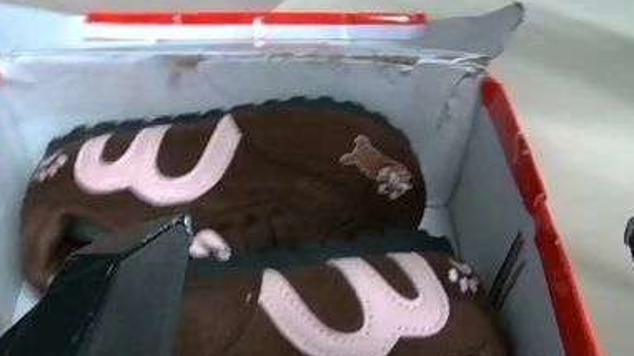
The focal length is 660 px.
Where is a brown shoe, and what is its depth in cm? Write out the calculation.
Pixel: (275, 173)
Opposite edges: (22, 213), (412, 153)
Span in pixels = sqrt((412 - 22)^2 + (213 - 153)^2) = 395 px
Physical span ≈ 14.9 cm
Distance from the camera = focal length * physical span / span in pixels = 660 * 14.9 / 395 = 24.9 cm
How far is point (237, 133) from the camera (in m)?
0.253
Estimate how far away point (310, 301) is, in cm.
20.6
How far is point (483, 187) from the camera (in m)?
0.267
